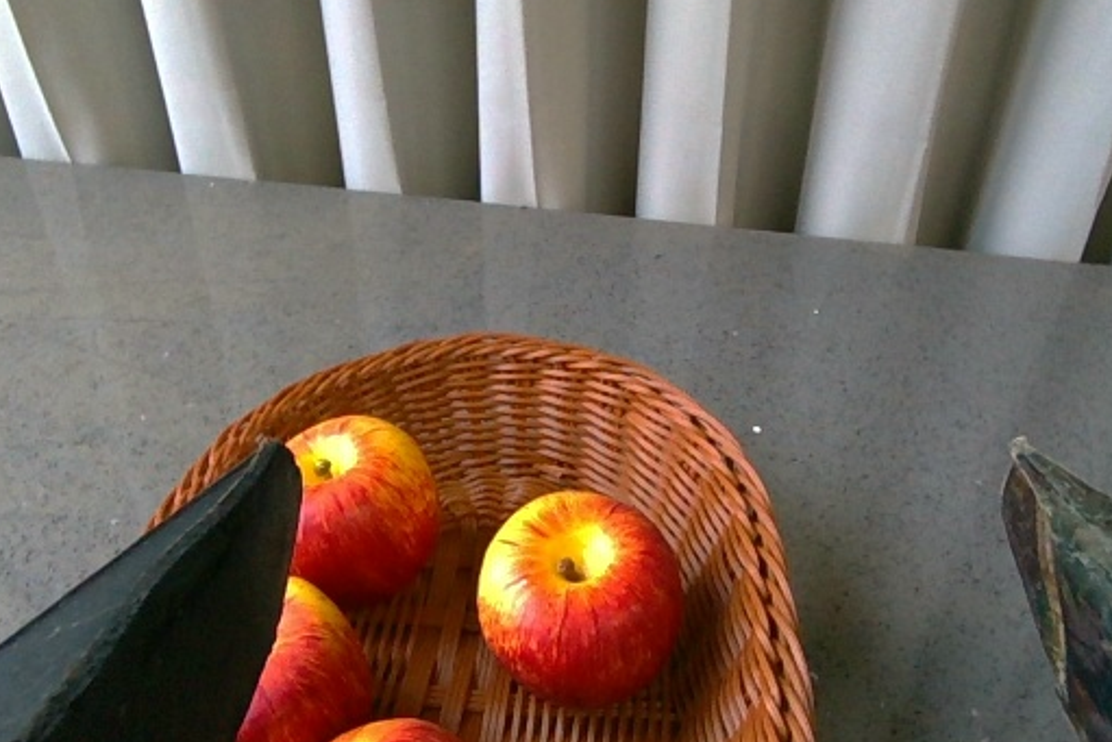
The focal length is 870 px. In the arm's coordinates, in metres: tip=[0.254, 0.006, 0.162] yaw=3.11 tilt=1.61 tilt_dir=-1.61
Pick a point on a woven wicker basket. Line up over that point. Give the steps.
Woven wicker basket: at (754, 518)
Where the gripper would land: below the image
Offset right in the image ≈ 0.068 m
Offset up in the image ≈ 0.164 m
Image right, in the arm's axes = (cos(yaw), sin(yaw)) = (cos(3.11), sin(3.11)) = (-1.000, 0.032)
Image up, in the arm's axes = (-sin(yaw), cos(yaw)) = (-0.032, -1.000)
Move = offset right × image right + offset up × image up = 0.068 × (-1.000, 0.032) + 0.164 × (-0.032, -1.000) = (-0.073, -0.162) m
New position = tip + move = (0.254, 0.006) + (-0.073, -0.162) = (0.181, -0.156) m
Length of the move = √((-0.073)² + (-0.162)²) = 0.178 m
Lined up already (within 0.02 m)? 0.178 ≥ 0.02, so no
